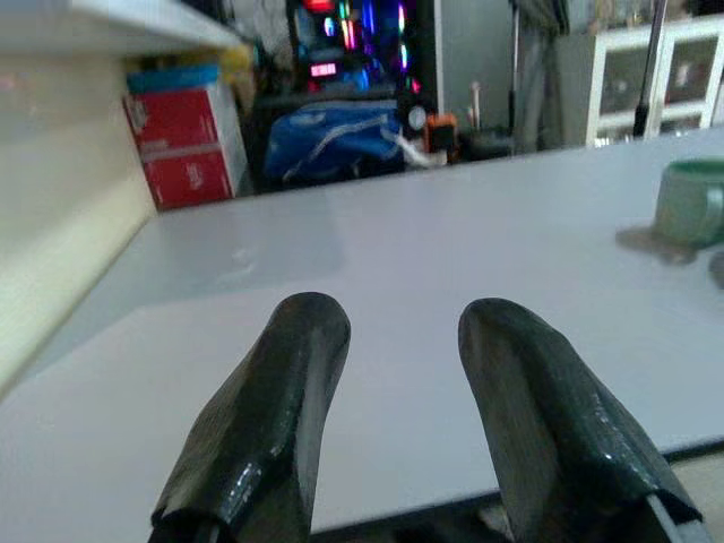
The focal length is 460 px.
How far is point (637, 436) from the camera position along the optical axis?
61mm

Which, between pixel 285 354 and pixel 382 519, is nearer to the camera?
pixel 285 354

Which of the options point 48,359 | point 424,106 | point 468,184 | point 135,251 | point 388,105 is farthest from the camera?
point 424,106

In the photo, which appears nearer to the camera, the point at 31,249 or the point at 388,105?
the point at 31,249

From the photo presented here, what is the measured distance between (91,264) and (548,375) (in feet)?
2.282

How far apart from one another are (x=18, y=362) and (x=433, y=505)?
16.58 inches

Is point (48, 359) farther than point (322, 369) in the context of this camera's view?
Yes

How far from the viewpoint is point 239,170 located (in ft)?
3.371

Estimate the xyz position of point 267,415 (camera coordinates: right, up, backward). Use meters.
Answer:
(-0.013, -0.020, -0.062)

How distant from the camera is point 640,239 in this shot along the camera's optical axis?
528 mm

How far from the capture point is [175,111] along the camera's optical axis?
0.841 m

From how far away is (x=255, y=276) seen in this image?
0.554m

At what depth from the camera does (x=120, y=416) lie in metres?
0.349

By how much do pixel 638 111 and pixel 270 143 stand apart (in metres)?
0.875

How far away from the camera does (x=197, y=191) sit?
2.944 ft

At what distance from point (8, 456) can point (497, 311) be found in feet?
1.262

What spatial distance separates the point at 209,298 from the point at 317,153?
0.525 m

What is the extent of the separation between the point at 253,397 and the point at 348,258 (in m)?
0.509

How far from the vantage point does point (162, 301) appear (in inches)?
20.40

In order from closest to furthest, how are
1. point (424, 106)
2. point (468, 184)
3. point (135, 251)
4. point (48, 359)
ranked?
point (48, 359)
point (135, 251)
point (468, 184)
point (424, 106)

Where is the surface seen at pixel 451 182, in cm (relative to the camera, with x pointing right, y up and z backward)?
(15.8, 16.2, -84.6)

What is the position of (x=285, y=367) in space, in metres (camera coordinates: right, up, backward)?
(-0.012, -0.015, -0.070)

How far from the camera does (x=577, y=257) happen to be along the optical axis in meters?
0.506
